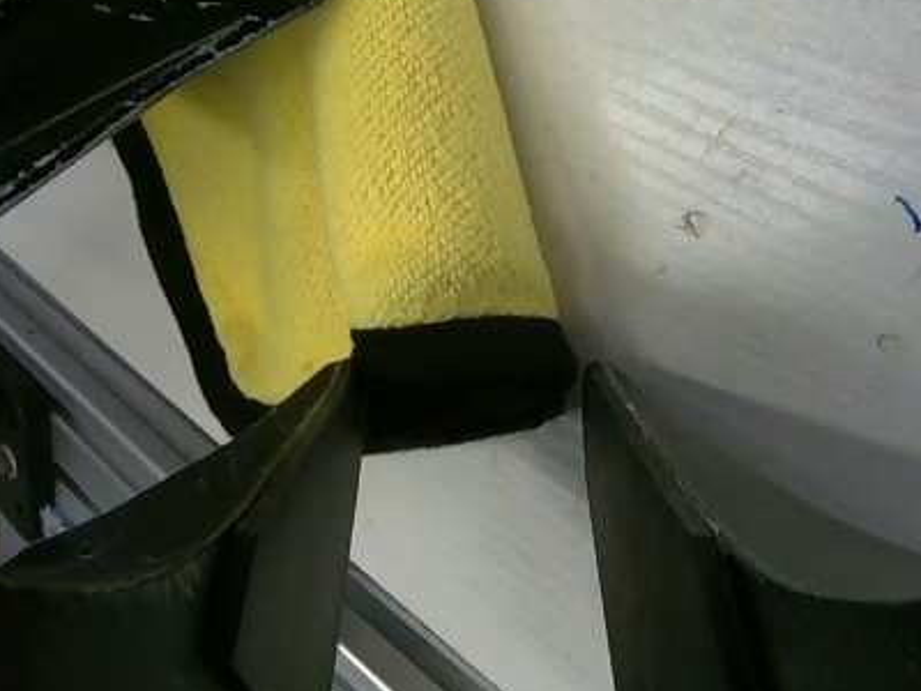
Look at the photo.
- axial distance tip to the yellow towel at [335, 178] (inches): 1.1
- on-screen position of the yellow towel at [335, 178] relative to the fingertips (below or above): above
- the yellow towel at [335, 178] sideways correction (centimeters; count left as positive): 2.3
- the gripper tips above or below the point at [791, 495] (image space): above
